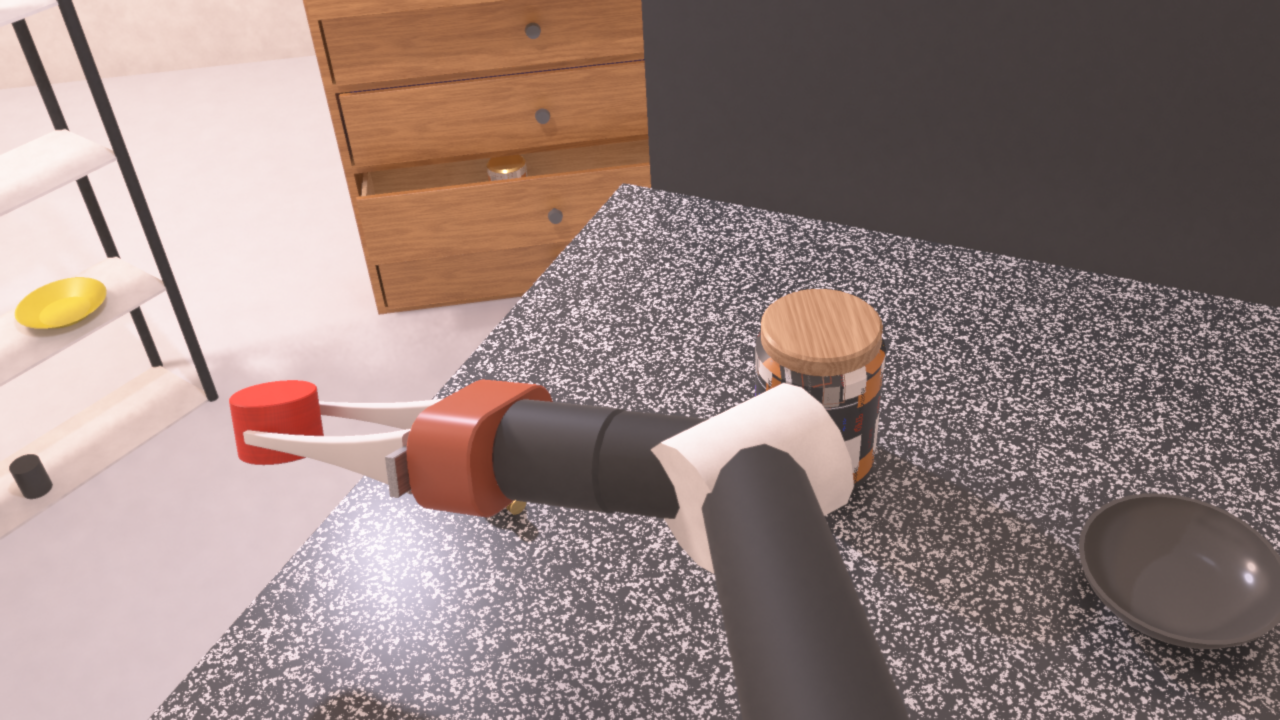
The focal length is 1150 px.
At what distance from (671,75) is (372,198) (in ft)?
3.36

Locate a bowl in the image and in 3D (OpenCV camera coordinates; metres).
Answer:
(1182, 570), at (0.344, 0.134, 0.733)

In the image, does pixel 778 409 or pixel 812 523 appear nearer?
pixel 812 523

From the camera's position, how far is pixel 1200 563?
73.6 centimetres

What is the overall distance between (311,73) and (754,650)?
3123mm

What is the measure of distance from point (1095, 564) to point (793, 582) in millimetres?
392

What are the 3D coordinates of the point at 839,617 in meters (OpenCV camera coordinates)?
(0.068, 0.088, 0.395)

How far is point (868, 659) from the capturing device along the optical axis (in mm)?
374

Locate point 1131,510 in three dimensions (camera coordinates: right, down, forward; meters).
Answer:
(0.320, 0.098, 0.751)

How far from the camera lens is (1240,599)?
0.71m

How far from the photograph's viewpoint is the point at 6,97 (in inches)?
126.22

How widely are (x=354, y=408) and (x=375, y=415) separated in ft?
0.05

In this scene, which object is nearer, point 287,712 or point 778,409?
point 778,409

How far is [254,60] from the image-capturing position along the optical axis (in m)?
3.30

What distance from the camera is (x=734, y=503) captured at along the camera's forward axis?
49.0 centimetres

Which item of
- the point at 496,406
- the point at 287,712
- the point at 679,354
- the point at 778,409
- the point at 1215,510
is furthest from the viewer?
the point at 679,354

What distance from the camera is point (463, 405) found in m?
0.61

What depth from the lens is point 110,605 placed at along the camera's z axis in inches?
69.34
